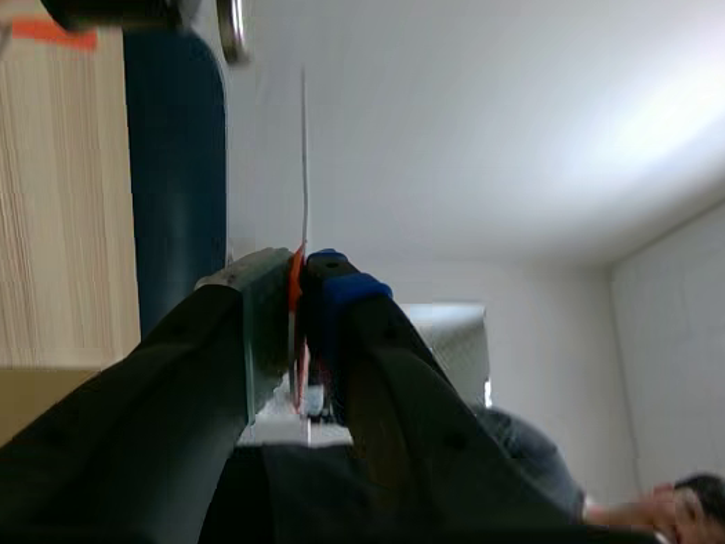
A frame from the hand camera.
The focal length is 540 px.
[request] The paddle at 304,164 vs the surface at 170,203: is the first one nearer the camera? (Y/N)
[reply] N
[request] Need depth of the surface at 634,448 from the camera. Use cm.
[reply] 258 centimetres
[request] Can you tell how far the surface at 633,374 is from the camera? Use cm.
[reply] 260 centimetres
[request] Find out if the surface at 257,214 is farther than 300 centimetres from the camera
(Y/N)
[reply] N
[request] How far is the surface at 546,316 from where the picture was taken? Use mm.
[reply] 2726 millimetres
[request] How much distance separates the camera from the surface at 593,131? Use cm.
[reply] 166 centimetres
